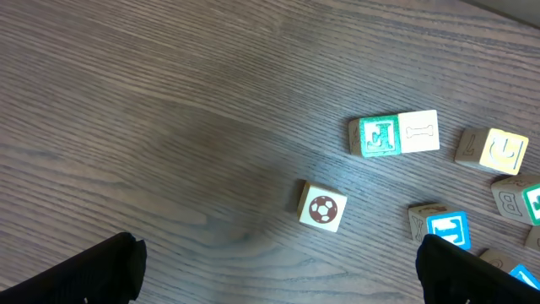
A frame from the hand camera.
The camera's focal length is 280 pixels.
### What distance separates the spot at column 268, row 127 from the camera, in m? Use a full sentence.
The distance from the camera to the spot at column 268, row 127 is 0.242 m.

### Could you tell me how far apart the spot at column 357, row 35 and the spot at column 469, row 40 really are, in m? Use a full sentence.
The real-world distance between the spot at column 357, row 35 and the spot at column 469, row 40 is approximately 0.098 m.

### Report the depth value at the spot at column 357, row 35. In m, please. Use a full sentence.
In camera coordinates, the spot at column 357, row 35 has a depth of 0.238 m.

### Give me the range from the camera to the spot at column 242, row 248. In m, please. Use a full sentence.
The distance from the camera to the spot at column 242, row 248 is 0.244 m.

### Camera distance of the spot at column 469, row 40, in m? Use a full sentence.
Relative to the camera, the spot at column 469, row 40 sits at a depth of 0.236 m.

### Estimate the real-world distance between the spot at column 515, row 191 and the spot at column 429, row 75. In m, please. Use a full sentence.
The segment joining the spot at column 515, row 191 and the spot at column 429, row 75 has a length of 0.114 m.

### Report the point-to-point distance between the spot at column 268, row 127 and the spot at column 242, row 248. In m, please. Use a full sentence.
A string stretched from the spot at column 268, row 127 to the spot at column 242, row 248 would measure 0.110 m.

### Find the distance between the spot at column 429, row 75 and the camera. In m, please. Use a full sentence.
The spot at column 429, row 75 sits 0.237 m from the camera.

